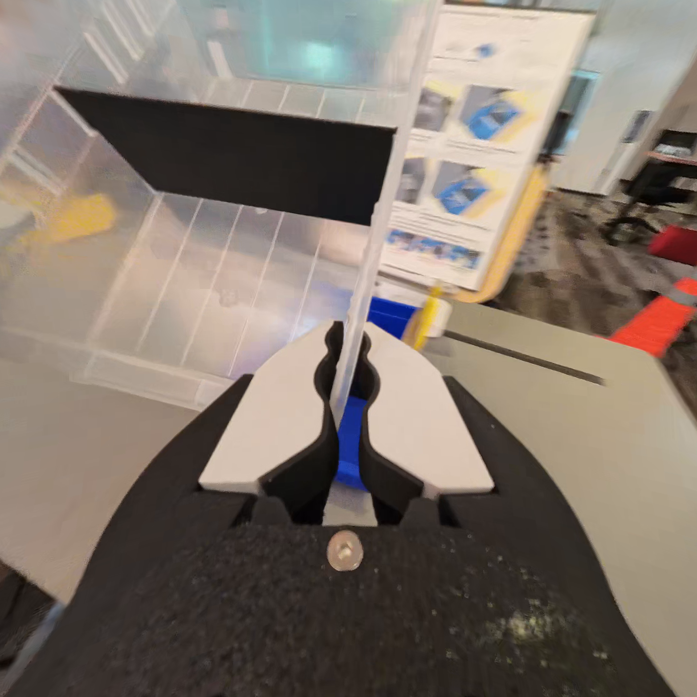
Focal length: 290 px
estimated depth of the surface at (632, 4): 399.4cm
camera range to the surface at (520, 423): 46.4cm
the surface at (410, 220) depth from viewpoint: 52.3cm
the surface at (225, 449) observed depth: 7.0cm
